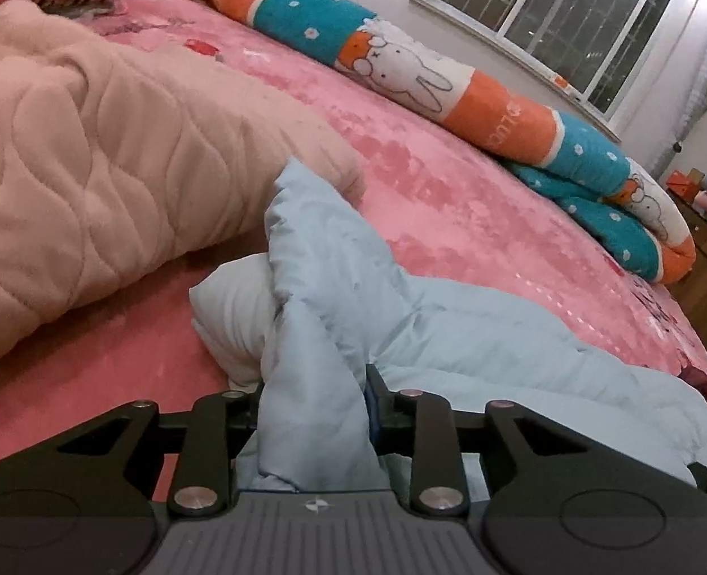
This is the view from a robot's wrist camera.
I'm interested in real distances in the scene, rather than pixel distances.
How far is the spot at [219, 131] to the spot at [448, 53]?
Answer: approx. 216.5 centimeters
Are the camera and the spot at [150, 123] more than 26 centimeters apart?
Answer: no
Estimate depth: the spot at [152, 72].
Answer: approx. 14.2 centimeters
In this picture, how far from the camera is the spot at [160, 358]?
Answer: approx. 15.1 centimeters
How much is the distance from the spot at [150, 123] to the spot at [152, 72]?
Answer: approx. 2.8 centimeters
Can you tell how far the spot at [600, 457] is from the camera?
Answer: approx. 6.4 centimeters
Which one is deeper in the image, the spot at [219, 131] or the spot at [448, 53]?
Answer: the spot at [448, 53]
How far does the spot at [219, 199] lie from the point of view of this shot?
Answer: approx. 17.2 centimeters
